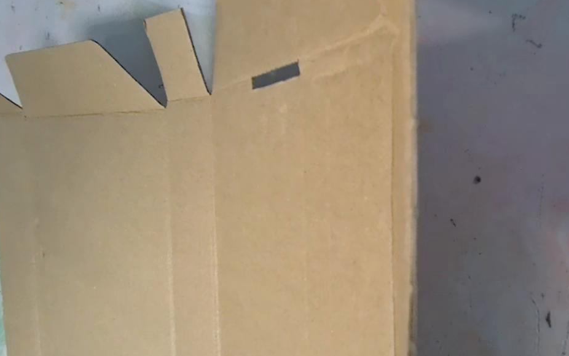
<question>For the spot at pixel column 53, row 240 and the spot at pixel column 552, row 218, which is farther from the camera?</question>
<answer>spot at pixel column 53, row 240</answer>
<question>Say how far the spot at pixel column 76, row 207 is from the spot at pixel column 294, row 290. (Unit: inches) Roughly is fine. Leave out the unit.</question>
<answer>8</answer>
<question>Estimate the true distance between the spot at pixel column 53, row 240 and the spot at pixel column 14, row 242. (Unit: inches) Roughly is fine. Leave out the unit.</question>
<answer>2</answer>
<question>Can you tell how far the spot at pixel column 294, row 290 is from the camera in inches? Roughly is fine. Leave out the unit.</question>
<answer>6</answer>
